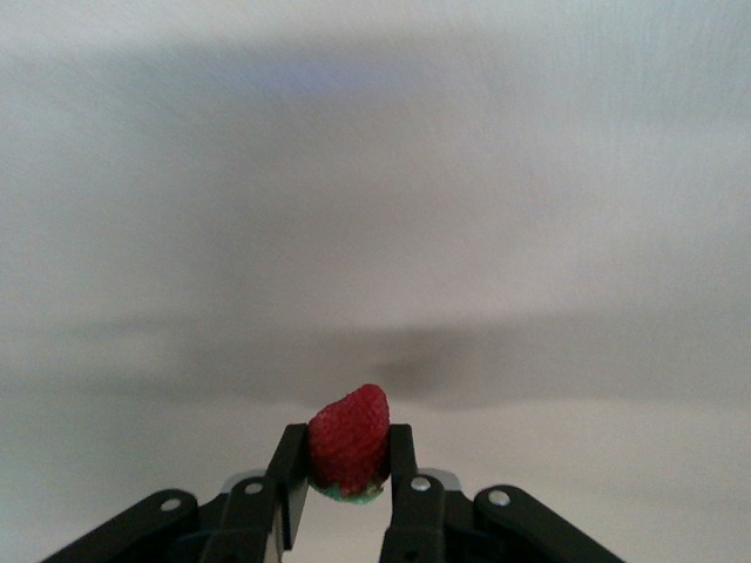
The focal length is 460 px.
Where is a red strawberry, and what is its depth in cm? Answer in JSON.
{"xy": [347, 434], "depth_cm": 14.0}
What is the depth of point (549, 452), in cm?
20.1
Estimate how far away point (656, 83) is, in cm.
12.8
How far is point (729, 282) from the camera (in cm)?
15.5
